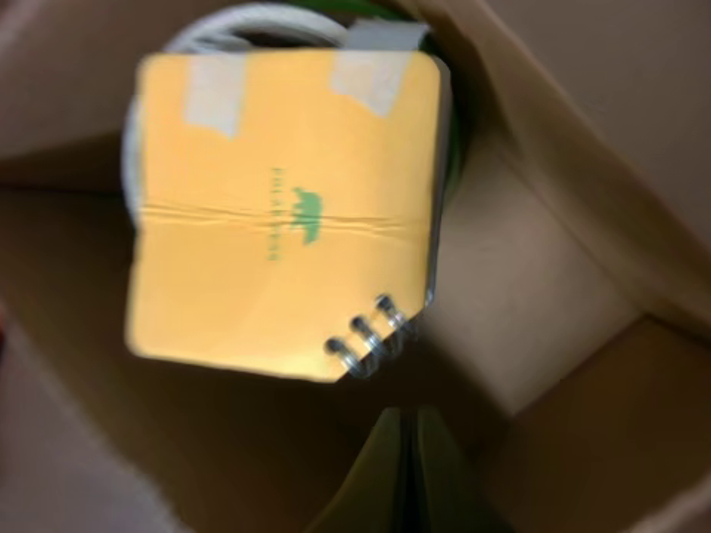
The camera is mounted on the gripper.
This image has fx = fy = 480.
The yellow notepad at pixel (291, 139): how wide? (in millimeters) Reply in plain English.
The yellow notepad at pixel (291, 139) is approximately 70 millimeters in width.

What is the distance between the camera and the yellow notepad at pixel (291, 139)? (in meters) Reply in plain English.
The yellow notepad at pixel (291, 139) is at a depth of 0.107 meters.

